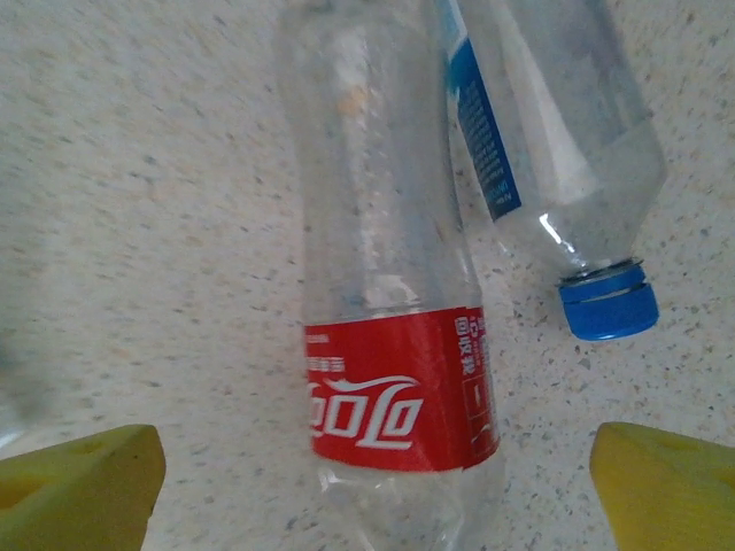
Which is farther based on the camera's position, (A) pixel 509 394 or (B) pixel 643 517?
(A) pixel 509 394

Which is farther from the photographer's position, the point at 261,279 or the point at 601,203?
the point at 261,279

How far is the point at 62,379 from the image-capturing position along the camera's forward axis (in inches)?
7.28

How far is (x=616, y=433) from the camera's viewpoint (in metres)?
0.085

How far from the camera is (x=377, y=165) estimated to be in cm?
15.1

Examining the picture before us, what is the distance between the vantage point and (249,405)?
7.36 inches

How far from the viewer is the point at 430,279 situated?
0.143m

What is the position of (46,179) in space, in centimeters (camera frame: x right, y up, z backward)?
(-13.8, 4.3, -19.1)

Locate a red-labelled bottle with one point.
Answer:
(391,344)

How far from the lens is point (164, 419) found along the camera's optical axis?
18.5 centimetres

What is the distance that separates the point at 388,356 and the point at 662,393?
0.450ft

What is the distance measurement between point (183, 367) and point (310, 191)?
0.298ft

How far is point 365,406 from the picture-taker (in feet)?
0.446

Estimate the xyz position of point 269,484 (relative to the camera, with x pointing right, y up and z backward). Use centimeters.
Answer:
(-4.1, -8.5, -18.5)

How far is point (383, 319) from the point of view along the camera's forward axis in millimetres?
137

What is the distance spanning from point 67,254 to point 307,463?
0.441 feet

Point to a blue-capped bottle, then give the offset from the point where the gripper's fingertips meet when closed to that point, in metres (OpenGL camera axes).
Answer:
(540, 149), offset (0.054, 0.077, -0.052)

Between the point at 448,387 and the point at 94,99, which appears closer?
the point at 448,387

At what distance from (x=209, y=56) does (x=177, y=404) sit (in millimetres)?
151
